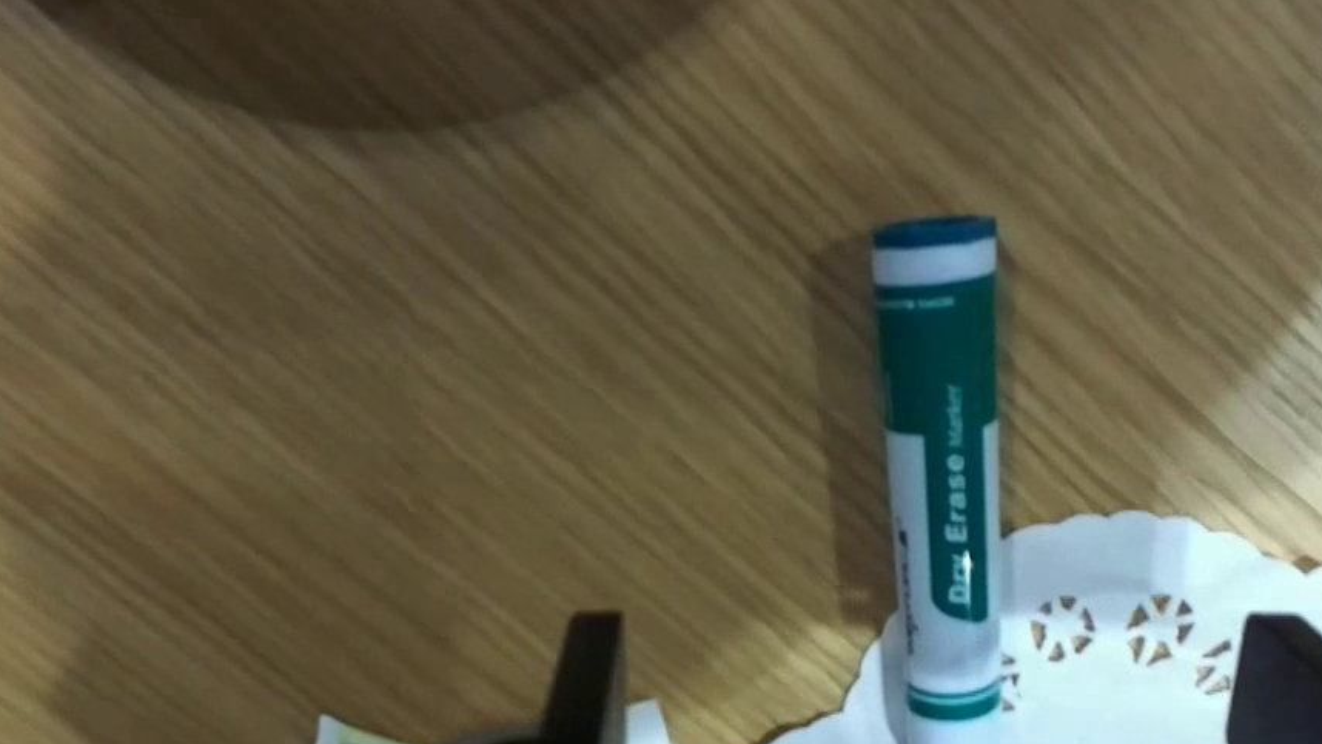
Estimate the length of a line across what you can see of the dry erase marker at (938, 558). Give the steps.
Actual span ≈ 1.7 cm
Endpoints: (896, 559), (998, 558)
Span in the image = √((998 - 896)² + (559 - 558)²) = 102 px
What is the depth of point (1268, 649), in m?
0.148
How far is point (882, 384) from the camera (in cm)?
19.2
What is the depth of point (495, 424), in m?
0.202
